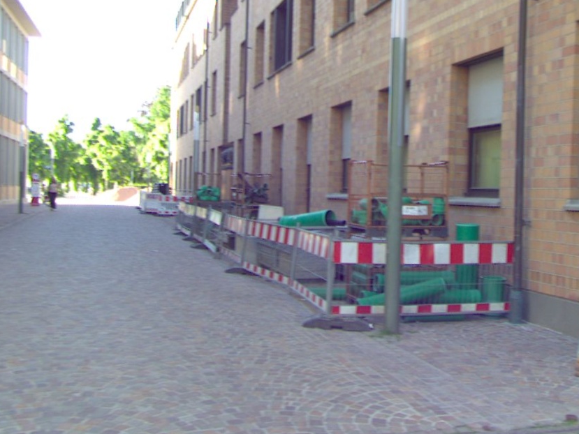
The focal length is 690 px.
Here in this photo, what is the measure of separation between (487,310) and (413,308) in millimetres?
1152

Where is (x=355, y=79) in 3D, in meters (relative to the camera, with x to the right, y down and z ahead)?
(1.45, -2.90, 15.12)

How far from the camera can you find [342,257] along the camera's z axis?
26.9 feet

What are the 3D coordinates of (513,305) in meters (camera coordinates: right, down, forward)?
(2.85, 1.08, 8.78)

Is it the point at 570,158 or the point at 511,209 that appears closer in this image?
the point at 570,158

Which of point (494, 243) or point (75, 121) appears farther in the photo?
point (75, 121)

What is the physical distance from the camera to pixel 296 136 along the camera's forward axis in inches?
775

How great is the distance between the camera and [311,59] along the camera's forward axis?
18.4 metres

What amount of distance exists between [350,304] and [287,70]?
13.6 metres

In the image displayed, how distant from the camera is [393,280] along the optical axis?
25.9 ft

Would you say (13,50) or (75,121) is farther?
(75,121)

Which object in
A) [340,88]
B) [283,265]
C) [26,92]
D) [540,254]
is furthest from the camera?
[26,92]

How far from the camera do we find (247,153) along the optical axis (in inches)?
1040

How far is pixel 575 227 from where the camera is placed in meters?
8.00

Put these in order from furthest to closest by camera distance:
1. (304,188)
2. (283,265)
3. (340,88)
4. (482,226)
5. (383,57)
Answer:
(304,188), (340,88), (383,57), (283,265), (482,226)

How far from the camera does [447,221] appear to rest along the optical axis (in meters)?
9.47

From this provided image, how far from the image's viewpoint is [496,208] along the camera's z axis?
9560mm

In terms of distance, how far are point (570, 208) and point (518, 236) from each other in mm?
819

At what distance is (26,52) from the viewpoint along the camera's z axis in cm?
5375

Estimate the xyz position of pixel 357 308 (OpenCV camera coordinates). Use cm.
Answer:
(82, 105, 829)

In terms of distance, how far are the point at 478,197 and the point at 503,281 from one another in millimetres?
1489

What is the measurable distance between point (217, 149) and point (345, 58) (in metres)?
18.2

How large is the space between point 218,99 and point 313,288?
993 inches
